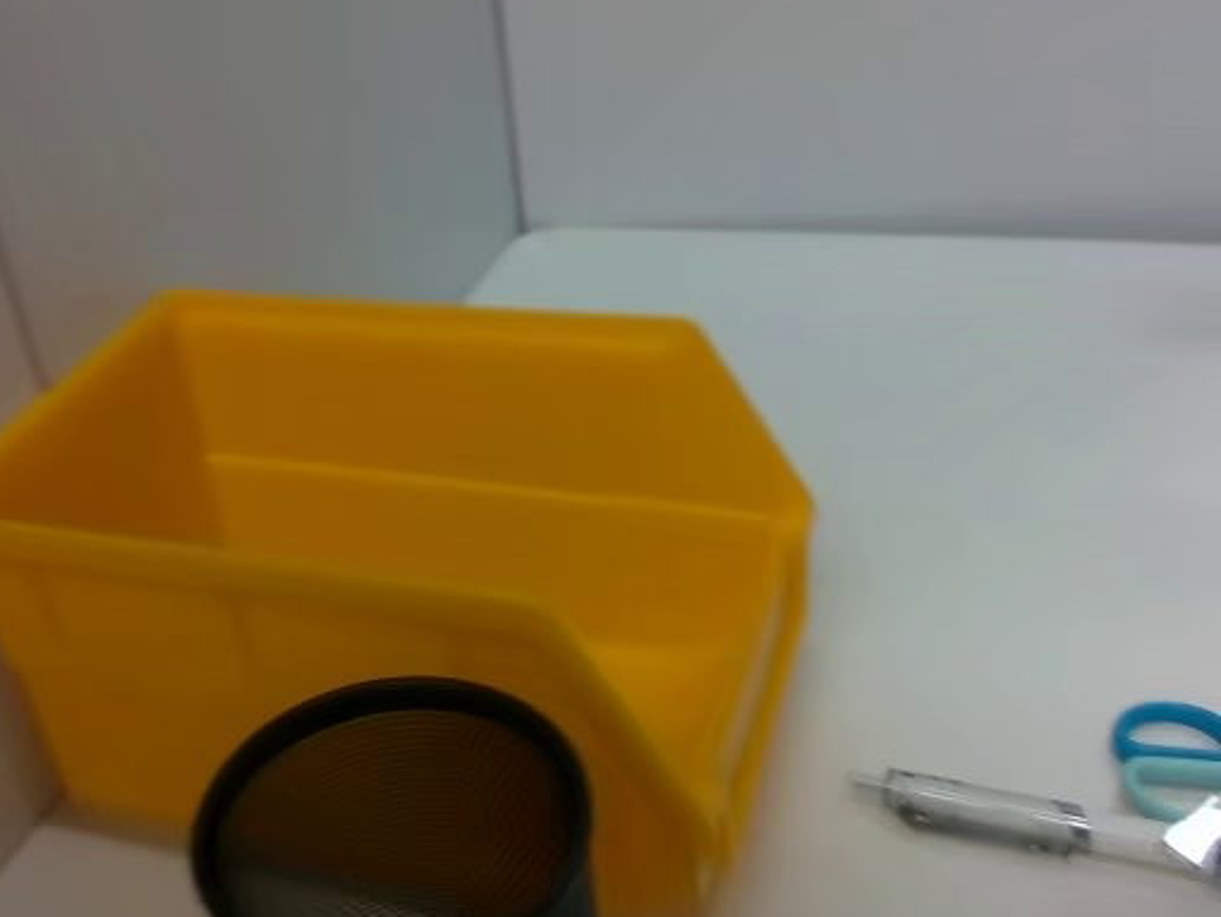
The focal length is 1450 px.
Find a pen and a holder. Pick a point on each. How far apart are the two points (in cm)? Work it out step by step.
Pen: at (992, 808), depth ≈ 40.3 cm
Holder: at (405, 865), depth ≈ 34.6 cm
Gap in the image plane ≈ 15.9 cm
Depth gap = 40.3 − 34.6 = 5.7 cm
Total distance = √(gap in the image plane² + depth gap²) = √(15.9² + 5.7²) = 16.9 cm
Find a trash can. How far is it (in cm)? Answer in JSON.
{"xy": [405, 530], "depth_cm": 49.4}
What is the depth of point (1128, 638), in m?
0.466
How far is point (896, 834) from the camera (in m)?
0.411
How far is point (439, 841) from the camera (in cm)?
34.5
